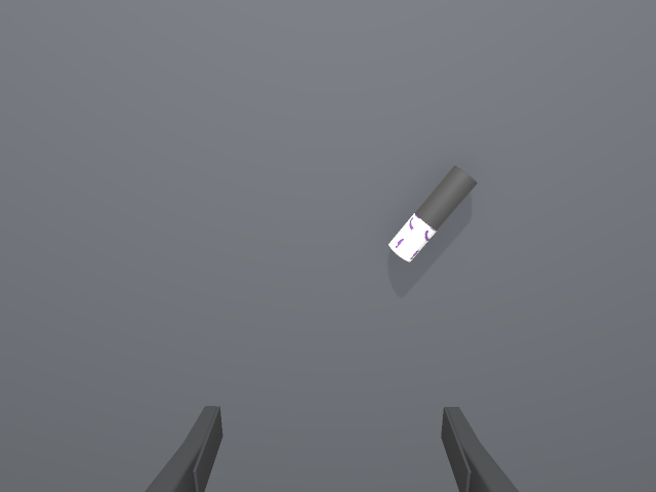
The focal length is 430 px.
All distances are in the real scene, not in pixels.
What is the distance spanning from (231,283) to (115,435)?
0.168 m

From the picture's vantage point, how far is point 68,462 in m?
0.356

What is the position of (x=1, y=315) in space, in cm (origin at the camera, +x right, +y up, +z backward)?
(-23.5, -5.0, -31.1)

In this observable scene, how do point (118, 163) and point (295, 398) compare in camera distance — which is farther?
point (295, 398)

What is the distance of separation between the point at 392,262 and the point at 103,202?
0.196 metres

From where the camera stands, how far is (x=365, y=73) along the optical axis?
0.842 feet

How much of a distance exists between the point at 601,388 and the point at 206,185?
0.328m

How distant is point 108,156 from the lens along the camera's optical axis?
273 mm

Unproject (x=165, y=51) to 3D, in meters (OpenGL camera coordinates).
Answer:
(-0.095, 0.114, -0.253)

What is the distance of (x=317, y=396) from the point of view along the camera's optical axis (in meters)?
0.333

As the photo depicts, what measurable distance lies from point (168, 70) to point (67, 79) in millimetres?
62

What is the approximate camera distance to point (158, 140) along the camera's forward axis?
270 mm

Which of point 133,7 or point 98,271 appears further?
point 98,271

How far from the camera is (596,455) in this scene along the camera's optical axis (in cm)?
35.1

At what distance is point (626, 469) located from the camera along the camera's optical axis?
0.356 m

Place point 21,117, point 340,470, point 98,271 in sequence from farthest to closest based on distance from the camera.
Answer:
point 340,470 > point 98,271 > point 21,117

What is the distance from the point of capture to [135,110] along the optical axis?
0.264 metres

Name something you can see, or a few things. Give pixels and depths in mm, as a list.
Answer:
- battery [433,213]: 266 mm
